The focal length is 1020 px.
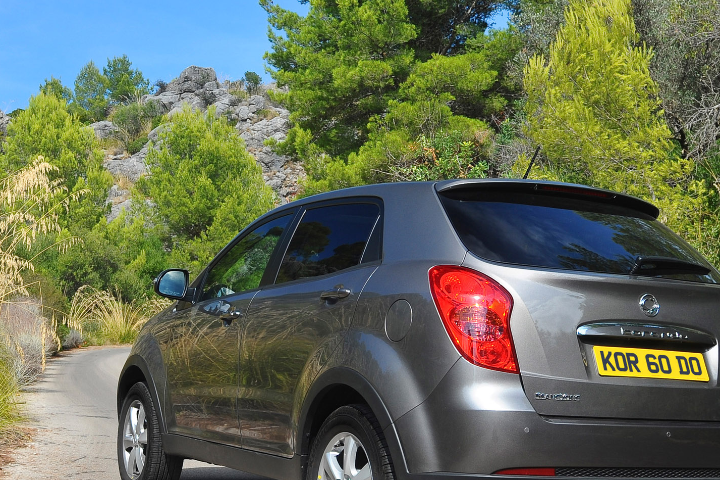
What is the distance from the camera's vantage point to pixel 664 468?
14.9 feet

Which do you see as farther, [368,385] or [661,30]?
[661,30]

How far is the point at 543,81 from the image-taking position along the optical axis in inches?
695

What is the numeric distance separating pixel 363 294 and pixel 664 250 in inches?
57.6

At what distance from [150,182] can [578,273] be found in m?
40.8

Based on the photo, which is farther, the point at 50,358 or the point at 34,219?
the point at 50,358

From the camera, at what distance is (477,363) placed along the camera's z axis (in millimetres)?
4348

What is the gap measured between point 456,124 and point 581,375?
2785 cm

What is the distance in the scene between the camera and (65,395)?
14.5 m

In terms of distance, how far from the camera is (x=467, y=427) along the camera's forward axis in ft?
14.1

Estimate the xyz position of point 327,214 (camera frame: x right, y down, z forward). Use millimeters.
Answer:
(-193, -143, 5878)

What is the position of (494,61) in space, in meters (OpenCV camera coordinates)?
(4.34, -5.80, 34.07)

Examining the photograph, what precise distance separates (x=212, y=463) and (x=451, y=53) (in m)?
31.4

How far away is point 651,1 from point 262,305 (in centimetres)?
1970

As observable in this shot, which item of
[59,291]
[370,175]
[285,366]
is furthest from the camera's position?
[370,175]

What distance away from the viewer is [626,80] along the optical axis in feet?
52.0

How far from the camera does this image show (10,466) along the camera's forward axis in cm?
826

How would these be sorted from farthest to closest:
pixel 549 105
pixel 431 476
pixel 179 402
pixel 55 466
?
pixel 549 105
pixel 55 466
pixel 179 402
pixel 431 476

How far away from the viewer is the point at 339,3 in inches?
1361

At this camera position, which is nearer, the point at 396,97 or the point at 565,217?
the point at 565,217

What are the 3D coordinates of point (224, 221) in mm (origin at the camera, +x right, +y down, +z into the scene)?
(-5614, -779, 41912)

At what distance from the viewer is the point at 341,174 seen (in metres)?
33.4

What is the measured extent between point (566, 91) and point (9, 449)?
10.9 m
